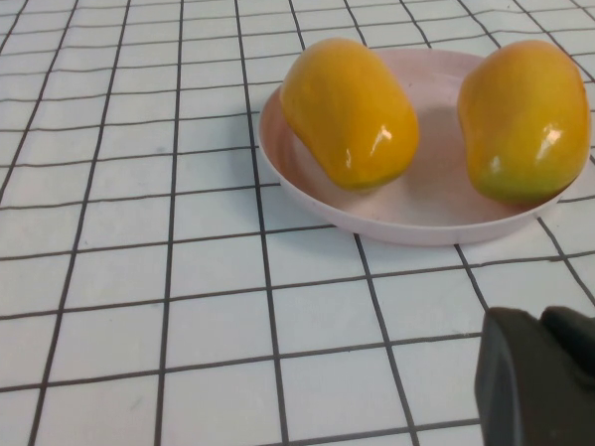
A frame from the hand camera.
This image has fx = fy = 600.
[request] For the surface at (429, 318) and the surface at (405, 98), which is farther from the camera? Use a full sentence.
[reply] Between the surface at (429, 318) and the surface at (405, 98), the more distant from the lens is the surface at (405, 98).
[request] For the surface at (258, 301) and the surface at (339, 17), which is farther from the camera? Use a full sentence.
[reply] Between the surface at (258, 301) and the surface at (339, 17), the more distant from the lens is the surface at (339, 17).
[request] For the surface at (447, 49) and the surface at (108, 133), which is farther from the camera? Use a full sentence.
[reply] Between the surface at (447, 49) and the surface at (108, 133), the more distant from the lens is the surface at (447, 49).
